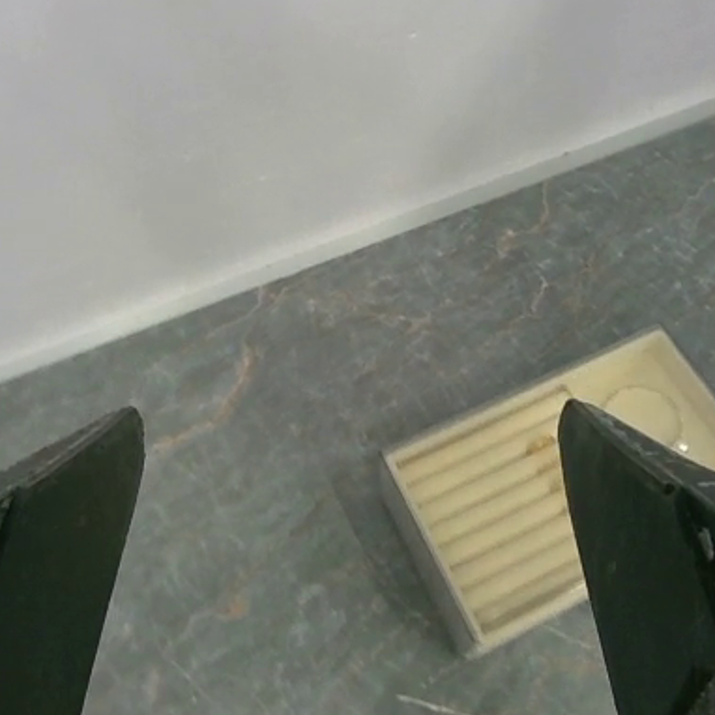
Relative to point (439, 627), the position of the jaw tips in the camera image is higher.
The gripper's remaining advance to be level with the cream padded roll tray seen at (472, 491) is 151 mm.
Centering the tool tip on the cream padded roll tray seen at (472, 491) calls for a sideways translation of 80 mm right.
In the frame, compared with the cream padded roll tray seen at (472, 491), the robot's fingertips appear higher.
